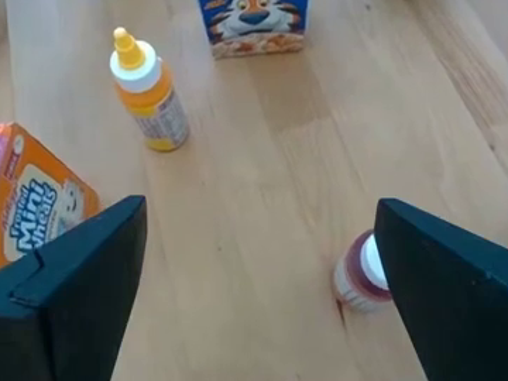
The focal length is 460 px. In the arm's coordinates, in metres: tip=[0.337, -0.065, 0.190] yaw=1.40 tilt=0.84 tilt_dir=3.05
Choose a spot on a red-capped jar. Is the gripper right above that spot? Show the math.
Red-capped jar: at (366, 271)
Going straight down, the gripper lands at: (263, 316)
Error right in the picture: about 0.047 m
Error up in the picture: about 0.009 m
Picture right, in the arm's axes = (cos(yaw), sin(yaw)) = (cos(1.40), sin(1.40)) = (0.170, 0.985)
Picture up, in the arm's axes = (-sin(yaw), cos(yaw)) = (-0.985, 0.170)
Move = error right * picture right + error up * picture up = 0.047 * (0.170, 0.985) + 0.009 * (-0.985, 0.170) = (-0.001, 0.048) m
Goal = tip + move = (0.337, -0.065) + (-0.001, 0.048) = (0.336, -0.017) m
Distance to move = sqrt((-0.001)^2 + 0.048^2) = 0.048 m
Lined up (within 0.02 m)? 0.048 >= 0.02, so no
